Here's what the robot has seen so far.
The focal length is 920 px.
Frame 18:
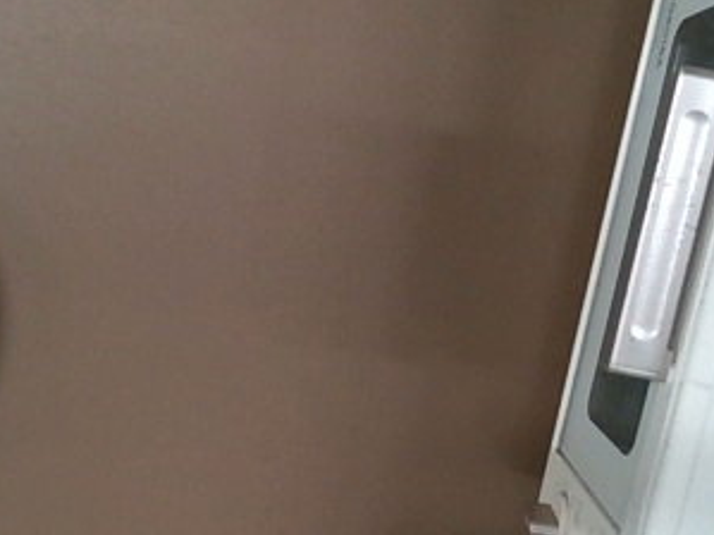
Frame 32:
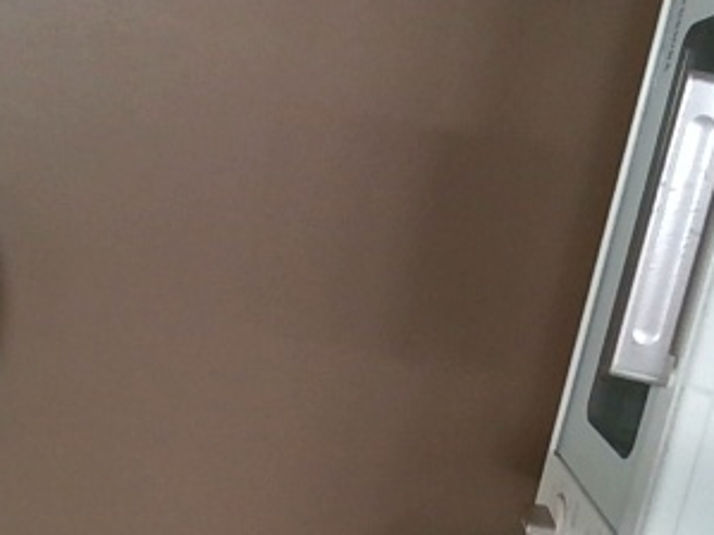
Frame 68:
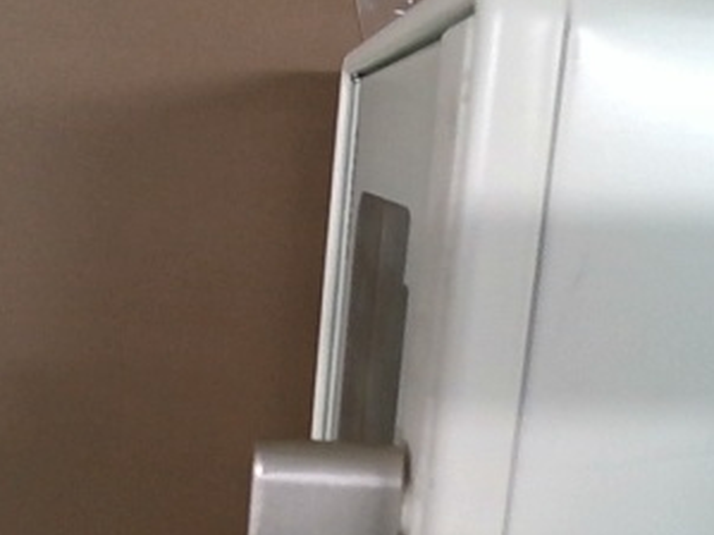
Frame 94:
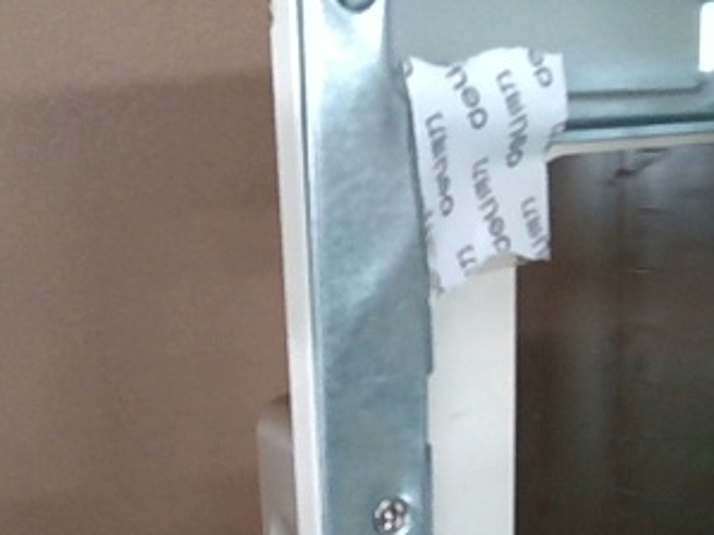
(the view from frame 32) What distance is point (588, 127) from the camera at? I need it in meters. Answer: 0.582
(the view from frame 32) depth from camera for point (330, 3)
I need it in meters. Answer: 0.570
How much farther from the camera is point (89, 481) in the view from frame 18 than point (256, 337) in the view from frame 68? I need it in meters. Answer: 0.255
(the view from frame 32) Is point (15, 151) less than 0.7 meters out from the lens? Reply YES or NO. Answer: YES
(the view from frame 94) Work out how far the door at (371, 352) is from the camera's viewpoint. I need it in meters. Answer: 0.129
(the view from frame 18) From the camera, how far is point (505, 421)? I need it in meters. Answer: 0.602
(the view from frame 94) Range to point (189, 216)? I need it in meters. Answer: 0.239
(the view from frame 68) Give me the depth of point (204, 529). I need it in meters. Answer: 0.350
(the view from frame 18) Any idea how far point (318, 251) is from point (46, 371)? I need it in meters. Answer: 0.194
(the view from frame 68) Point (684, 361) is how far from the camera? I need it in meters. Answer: 0.143
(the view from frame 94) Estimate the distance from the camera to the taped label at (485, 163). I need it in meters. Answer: 0.133
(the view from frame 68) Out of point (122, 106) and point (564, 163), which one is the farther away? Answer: point (122, 106)
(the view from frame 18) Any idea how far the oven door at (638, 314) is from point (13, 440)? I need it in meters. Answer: 0.409
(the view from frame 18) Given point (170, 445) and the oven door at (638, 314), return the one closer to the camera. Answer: oven door at (638, 314)
